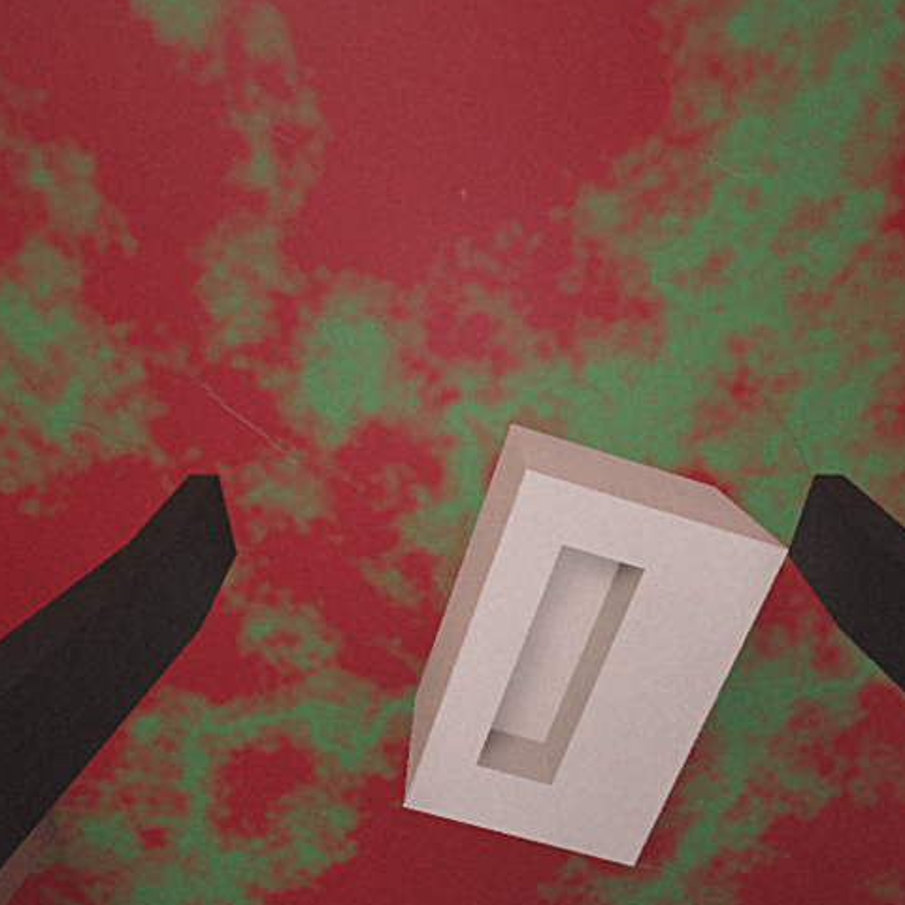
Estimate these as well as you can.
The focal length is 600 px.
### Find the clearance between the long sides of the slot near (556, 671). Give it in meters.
0.021

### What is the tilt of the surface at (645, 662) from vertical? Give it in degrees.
90

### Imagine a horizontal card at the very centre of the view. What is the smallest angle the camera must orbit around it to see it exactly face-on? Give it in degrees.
17

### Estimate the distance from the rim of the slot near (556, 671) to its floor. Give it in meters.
0.015

